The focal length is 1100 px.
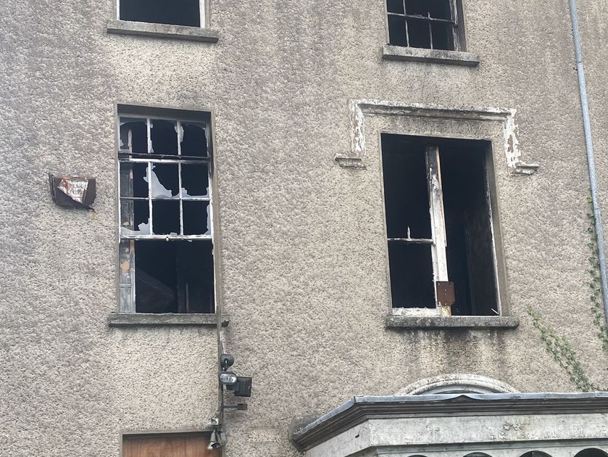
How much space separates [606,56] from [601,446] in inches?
212

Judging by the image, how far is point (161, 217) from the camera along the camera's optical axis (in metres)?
11.5

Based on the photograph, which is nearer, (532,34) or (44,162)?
(44,162)

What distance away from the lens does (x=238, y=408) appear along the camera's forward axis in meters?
10.8

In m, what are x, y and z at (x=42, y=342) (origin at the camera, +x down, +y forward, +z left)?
(1.07, 10.51, 2.46)

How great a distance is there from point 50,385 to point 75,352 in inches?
15.1

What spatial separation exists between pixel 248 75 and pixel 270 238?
6.05ft

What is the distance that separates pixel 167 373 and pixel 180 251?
2319mm

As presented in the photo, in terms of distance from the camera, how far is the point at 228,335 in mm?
11011

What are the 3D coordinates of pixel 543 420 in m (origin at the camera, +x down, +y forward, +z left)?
(1.73, 9.86, -2.16)

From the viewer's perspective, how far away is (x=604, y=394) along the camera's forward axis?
32.3 feet

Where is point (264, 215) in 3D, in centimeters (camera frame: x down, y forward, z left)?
(-13, 1149, 42)

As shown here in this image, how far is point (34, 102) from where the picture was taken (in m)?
11.2

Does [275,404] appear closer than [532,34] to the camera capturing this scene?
Yes

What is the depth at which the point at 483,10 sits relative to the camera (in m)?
13.0

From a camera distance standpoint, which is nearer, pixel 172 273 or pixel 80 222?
pixel 80 222

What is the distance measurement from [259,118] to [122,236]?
195cm

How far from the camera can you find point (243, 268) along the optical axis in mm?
11255

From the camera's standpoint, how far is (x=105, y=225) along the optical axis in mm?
11018

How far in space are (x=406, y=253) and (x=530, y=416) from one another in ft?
16.8

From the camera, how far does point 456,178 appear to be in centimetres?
1329
